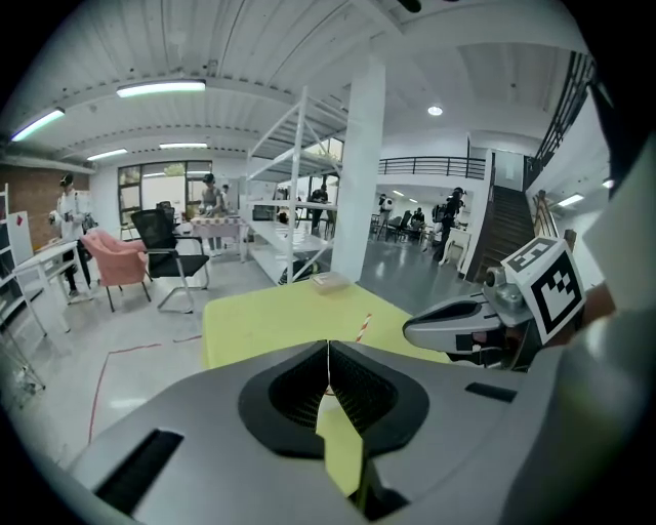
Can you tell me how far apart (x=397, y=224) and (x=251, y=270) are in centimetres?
405.7

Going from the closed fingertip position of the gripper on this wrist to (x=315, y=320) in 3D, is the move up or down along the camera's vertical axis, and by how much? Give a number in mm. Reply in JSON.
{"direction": "down", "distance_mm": 131}

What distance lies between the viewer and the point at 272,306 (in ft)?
1.73

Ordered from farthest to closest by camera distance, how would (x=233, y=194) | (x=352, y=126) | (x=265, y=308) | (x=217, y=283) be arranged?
(x=233, y=194) → (x=217, y=283) → (x=352, y=126) → (x=265, y=308)

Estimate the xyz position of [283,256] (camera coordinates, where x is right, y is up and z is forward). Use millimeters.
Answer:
(-709, 118, 2520)

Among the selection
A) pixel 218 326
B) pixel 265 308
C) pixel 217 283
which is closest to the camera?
pixel 218 326

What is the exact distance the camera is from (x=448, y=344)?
0.12 metres

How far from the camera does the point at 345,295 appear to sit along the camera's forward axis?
2.135 ft

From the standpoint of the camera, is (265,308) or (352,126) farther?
(352,126)

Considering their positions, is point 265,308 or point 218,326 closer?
point 218,326

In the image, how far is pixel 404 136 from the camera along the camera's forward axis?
190.34 inches

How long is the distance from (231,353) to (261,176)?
8.156 feet

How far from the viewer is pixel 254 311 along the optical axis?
48.4cm

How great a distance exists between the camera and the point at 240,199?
183.34 inches

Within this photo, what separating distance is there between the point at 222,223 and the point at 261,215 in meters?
3.37

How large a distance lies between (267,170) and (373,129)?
1349mm

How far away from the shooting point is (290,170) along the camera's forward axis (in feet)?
5.81

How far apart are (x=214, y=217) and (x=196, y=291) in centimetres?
131.5

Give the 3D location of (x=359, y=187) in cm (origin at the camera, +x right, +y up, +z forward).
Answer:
(27.8, 64.8, 121.5)

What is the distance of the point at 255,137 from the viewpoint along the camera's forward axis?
309.3 centimetres

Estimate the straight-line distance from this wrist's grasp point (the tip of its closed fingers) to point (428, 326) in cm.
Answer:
10.9

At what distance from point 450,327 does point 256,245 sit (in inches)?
130.59

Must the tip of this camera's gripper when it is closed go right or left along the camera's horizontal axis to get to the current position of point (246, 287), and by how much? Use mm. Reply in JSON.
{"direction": "left", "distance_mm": 1014}

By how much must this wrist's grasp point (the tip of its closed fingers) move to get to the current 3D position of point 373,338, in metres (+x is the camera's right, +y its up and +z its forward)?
(0.136, -0.174, 0.325)

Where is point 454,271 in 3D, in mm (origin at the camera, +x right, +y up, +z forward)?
(2554, -144, 2580)

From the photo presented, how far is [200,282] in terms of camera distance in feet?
5.65
